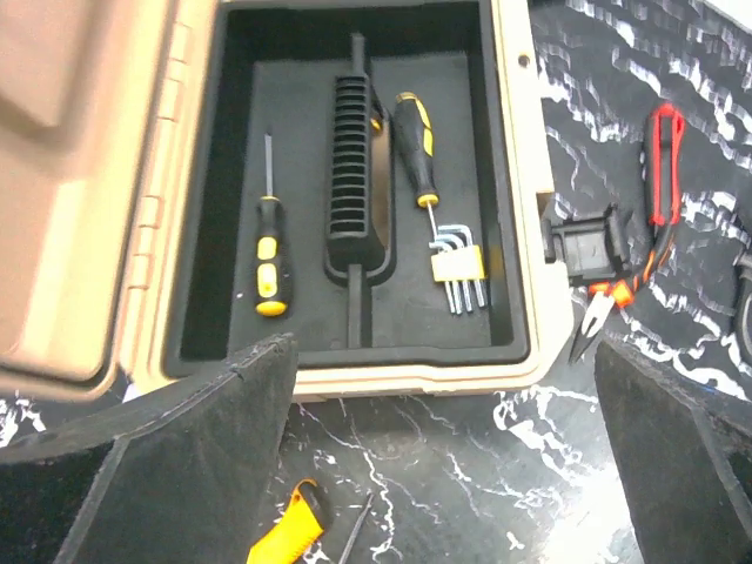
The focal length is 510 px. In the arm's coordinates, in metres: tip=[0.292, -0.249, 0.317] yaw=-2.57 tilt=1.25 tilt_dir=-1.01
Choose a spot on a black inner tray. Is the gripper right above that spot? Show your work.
Black inner tray: at (282, 46)
Going straight down, the gripper lands at: (440, 437)
Offset right in the picture ≈ -0.126 m
Offset up in the picture ≈ 0.282 m
Picture right, in the arm's axes = (cos(yaw), sin(yaw)) = (cos(-2.57), sin(-2.57)) = (-0.841, -0.541)
Picture up, in the arm's axes = (-sin(yaw), cos(yaw)) = (0.541, -0.841)
Move = offset right · picture right + offset up · picture up = -0.126 · (-0.841, -0.541) + 0.282 · (0.541, -0.841) = (0.259, -0.169) m
Target = tip + move = (0.292, -0.249) + (0.259, -0.169) = (0.551, -0.418) m
Distance to move = √(0.259² + (-0.169)²) = 0.309 m
Lined up (within 0.02 m)? 0.309 ≥ 0.02, so no
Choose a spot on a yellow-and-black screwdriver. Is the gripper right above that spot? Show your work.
Yellow-and-black screwdriver: at (410, 120)
Going straight down, the gripper lands at: (440, 437)
Offset right in the picture ≈ -0.023 m
Offset up in the picture ≈ 0.205 m
Picture right, in the arm's axes = (cos(yaw), sin(yaw)) = (cos(-2.57), sin(-2.57)) = (-0.841, -0.541)
Picture up, in the arm's axes = (-sin(yaw), cos(yaw)) = (0.541, -0.841)
Move = offset right · picture right + offset up · picture up = -0.023 · (-0.841, -0.541) + 0.205 · (0.541, -0.841) = (0.130, -0.160) m
Target = tip + move = (0.292, -0.249) + (0.130, -0.160) = (0.422, -0.409) m
Distance to move = √(0.130² + (-0.160)²) = 0.206 m
Lined up (within 0.02 m)? 0.206 ≥ 0.02, so no
